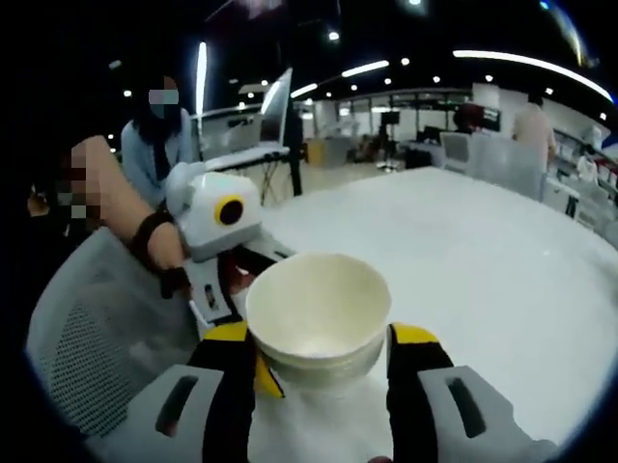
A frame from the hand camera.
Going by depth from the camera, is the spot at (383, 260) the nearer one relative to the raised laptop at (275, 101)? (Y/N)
Y.
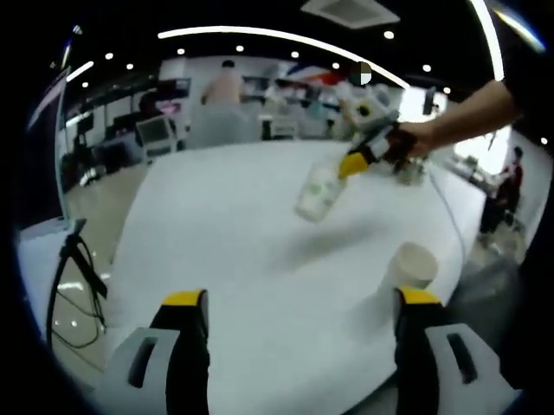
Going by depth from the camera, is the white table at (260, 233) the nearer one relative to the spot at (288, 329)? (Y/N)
N.
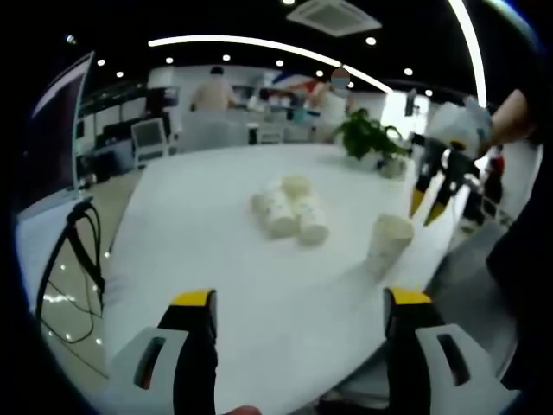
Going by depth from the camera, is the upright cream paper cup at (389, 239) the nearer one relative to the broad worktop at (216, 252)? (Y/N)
Y.
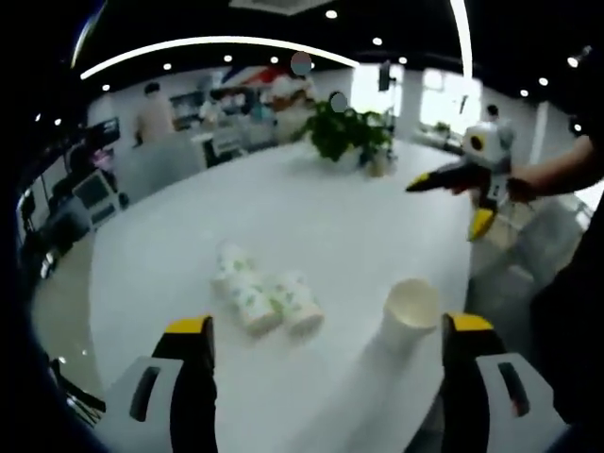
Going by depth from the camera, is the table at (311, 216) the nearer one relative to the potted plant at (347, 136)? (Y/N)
Y.
